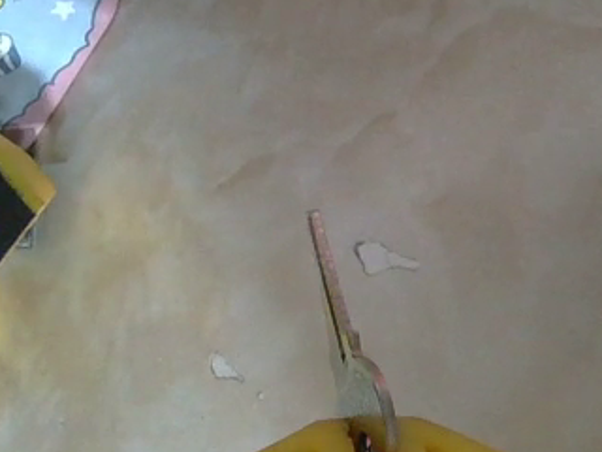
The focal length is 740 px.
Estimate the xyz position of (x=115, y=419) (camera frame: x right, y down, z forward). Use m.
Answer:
(-0.050, 0.052, 0.209)

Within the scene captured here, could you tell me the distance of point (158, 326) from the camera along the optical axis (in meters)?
0.201

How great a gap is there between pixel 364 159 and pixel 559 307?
5.4 centimetres

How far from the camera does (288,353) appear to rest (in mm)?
166

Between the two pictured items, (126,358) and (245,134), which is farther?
(126,358)

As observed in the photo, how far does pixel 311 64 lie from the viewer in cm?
17.4

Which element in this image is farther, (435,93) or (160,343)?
(160,343)

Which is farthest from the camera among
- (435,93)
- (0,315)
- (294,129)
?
(0,315)

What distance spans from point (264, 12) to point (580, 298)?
0.111m

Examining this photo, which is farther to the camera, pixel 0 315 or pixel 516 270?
pixel 0 315

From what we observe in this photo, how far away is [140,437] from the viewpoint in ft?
0.654

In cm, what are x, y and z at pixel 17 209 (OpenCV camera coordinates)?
(-8.1, -0.5, 21.9)

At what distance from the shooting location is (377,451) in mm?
82

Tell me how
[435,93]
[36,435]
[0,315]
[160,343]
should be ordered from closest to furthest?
[435,93] < [160,343] < [36,435] < [0,315]

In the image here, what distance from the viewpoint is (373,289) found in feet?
0.498

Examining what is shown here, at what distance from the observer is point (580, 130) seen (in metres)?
0.125

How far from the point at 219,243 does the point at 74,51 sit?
99 mm

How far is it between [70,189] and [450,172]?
145 millimetres

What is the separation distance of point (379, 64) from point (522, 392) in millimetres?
75

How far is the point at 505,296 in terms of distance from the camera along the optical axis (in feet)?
0.429

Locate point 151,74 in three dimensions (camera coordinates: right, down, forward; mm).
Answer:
(-44, -45, 222)

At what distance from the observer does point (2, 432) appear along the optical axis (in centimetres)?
25.1

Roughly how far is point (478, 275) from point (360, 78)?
5.4 cm
